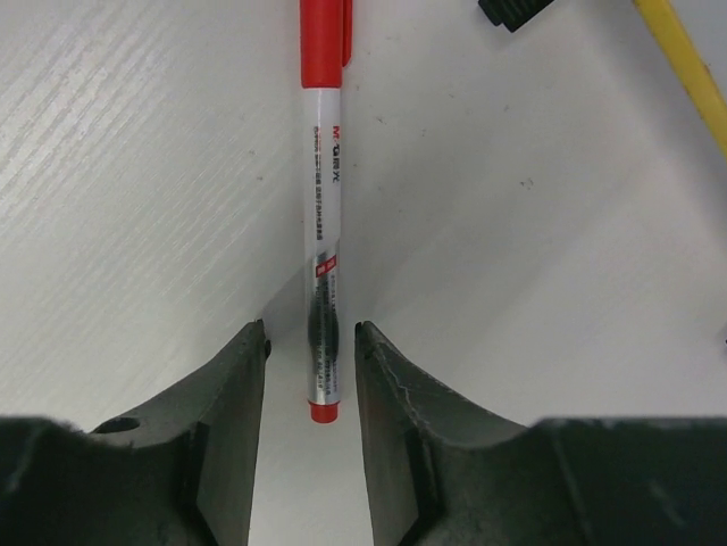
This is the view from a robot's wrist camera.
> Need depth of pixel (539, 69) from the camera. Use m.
0.147 meters
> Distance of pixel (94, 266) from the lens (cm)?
13.4 centimeters
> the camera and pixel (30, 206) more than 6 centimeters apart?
yes
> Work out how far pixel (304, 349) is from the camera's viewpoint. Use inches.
6.1 inches
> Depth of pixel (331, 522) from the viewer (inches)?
7.0 inches
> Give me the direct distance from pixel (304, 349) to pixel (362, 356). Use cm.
3.7 centimeters
